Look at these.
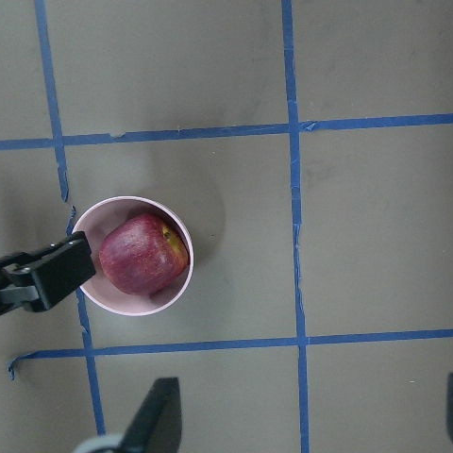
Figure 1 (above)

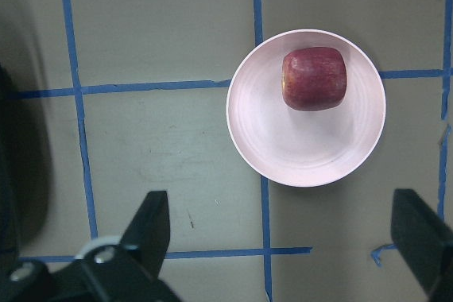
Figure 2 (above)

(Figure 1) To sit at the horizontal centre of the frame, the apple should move right.
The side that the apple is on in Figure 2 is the right.
